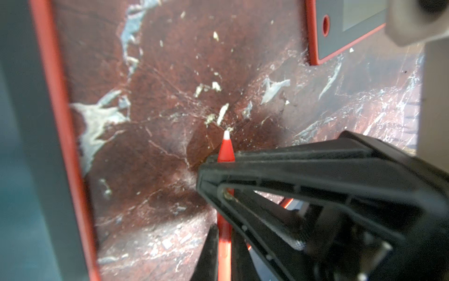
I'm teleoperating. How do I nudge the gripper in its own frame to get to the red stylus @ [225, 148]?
right: 0.0 in; up: 1.9 in; forward: 0.3 in
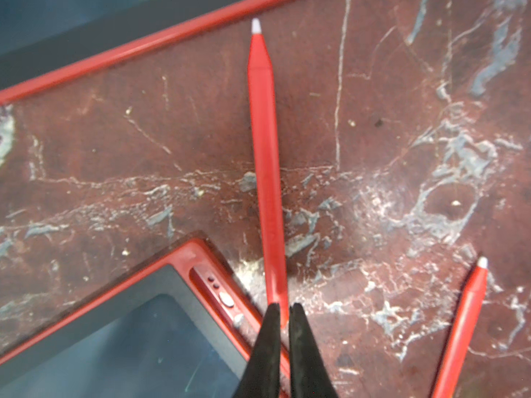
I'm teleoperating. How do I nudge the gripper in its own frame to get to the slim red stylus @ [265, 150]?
left: 0.3 in; up: 2.2 in; forward: 0.9 in
